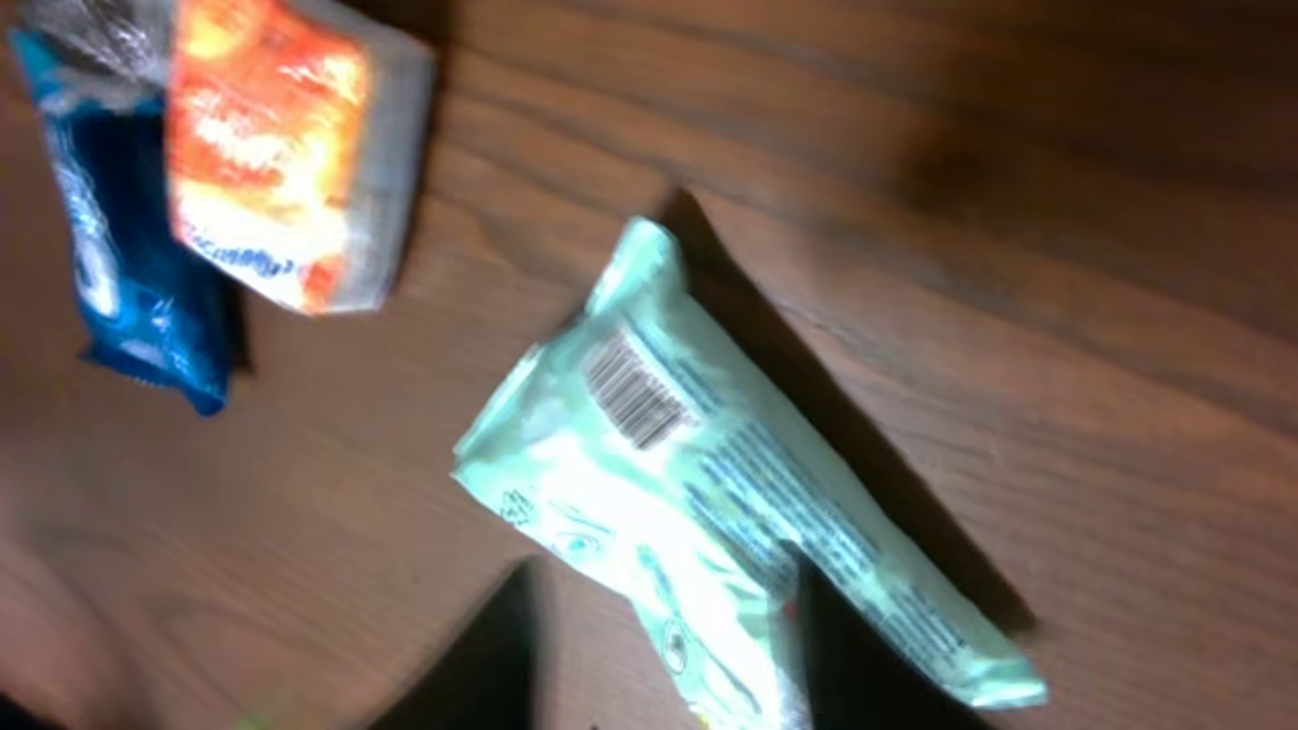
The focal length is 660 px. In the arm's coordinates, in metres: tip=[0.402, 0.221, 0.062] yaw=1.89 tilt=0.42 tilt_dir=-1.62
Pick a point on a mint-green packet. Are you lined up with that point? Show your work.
Mint-green packet: at (641, 455)
Where the gripper would land: (726, 478)
Gap right in the image ≈ -0.017 m
Gap up in the image ≈ 0.002 m
Image right, in the arm's axes = (cos(yaw), sin(yaw)) = (cos(1.89), sin(1.89)) = (-0.314, 0.949)
Image up, in the arm's axes = (-sin(yaw), cos(yaw)) = (-0.949, -0.314)
Move = gap right × image right + gap up × image up = -0.017 × (-0.314, 0.949) + 0.002 × (-0.949, -0.314) = (0.003, -0.017) m
Target = tip + move = (0.402, 0.221) + (0.003, -0.017) = (0.405, 0.204) m
Distance to move = √(0.003² + (-0.017)²) = 0.017 m
Lined up (within 0.02 m)? 0.017 < 0.02, so yes
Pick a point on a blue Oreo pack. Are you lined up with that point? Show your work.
Blue Oreo pack: at (151, 293)
Where the gripper would land: (726, 478)
Gap right in the image ≈ -0.171 m
Gap up in the image ≈ 0.026 m
Image right, in the arm's axes = (cos(yaw), sin(yaw)) = (cos(1.89), sin(1.89)) = (-0.314, 0.949)
Image up, in the arm's axes = (-sin(yaw), cos(yaw)) = (-0.949, -0.314)
Move = gap right × image right + gap up × image up = -0.171 × (-0.314, 0.949) + 0.026 × (-0.949, -0.314) = (0.029, -0.170) m
Target = tip + move = (0.402, 0.221) + (0.029, -0.170) = (0.431, 0.051) m
Distance to move = √(0.029² + (-0.170)²) = 0.172 m
Lined up (within 0.02 m)? 0.172 ≥ 0.02, so no
